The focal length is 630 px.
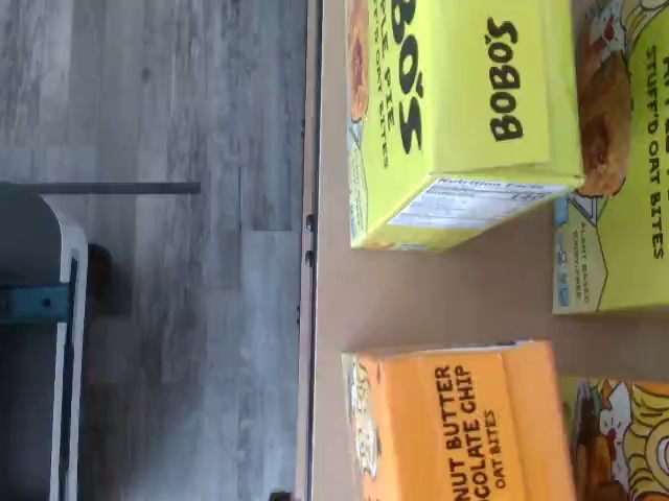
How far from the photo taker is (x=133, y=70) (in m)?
1.079

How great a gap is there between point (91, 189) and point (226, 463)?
1.625 ft

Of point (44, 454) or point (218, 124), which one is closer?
point (44, 454)

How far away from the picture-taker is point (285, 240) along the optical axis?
1.049m

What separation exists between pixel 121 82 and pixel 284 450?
0.670 metres

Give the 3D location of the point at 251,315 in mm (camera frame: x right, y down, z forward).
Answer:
(-151, 88, 1033)

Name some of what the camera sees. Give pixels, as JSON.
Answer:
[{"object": "shelf board", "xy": [417, 296]}]

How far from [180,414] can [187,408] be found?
15 mm

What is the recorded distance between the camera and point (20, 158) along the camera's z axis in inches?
41.22

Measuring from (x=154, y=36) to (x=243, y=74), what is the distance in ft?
0.547

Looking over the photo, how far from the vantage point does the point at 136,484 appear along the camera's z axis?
990 mm

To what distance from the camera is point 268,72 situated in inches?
42.95

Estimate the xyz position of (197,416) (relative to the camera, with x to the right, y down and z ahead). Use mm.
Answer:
(-234, 248, 1011)

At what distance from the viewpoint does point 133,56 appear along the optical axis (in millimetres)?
1083

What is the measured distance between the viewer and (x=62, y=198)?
41.27 inches

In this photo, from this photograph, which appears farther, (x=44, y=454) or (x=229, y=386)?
(x=229, y=386)

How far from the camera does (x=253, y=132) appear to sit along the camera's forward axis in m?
1.072
